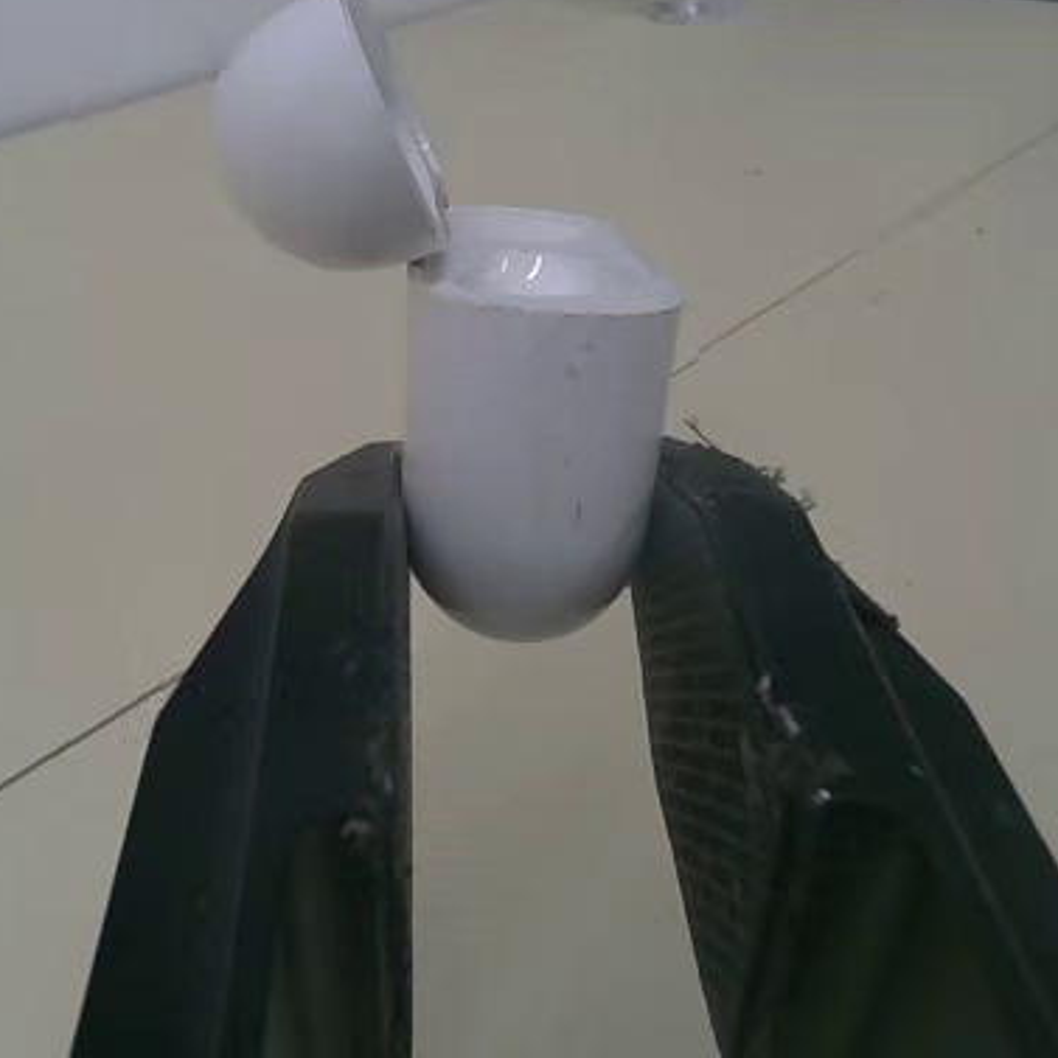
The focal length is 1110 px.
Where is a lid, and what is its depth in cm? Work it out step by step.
Position in the image: (326, 158)
Edge pixels: (268, 20), (368, 264)
Size in pixels = sqrt((368 - 268)^2 + (264 - 20)^2) = 264 px
Actual size ≈ 1.9 cm
Depth = focal length * actual size / size in pixels = 1110 * 1.9 / 264 = 8.0 cm
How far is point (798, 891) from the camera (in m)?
0.061
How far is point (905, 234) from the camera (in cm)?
41.2
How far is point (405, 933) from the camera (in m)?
0.067
